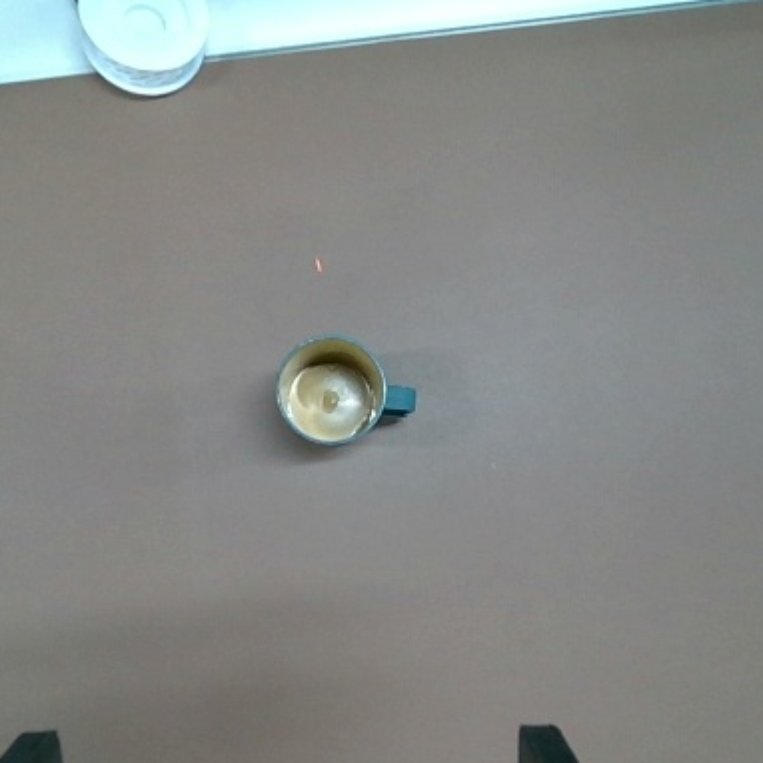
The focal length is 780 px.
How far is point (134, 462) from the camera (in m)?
0.675
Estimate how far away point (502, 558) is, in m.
0.674
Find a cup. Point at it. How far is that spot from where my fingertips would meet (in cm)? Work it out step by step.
Where the fingertips would meet: at (291, 741), depth ≈ 16.4 cm
Cup: at (334, 396), depth ≈ 66.5 cm
Forward = object depth - fingertip depth = 66.5 - 16.4 = 50.1 cm
Right of the fingertips ≈ 0.4 cm
Down from the fingertips ≈ -11.5 cm
Distance = √(forward² + right² + down²) = √(50.1² + 0.4² + (-11.5)²) = 51.4 cm
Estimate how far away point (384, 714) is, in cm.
66.9
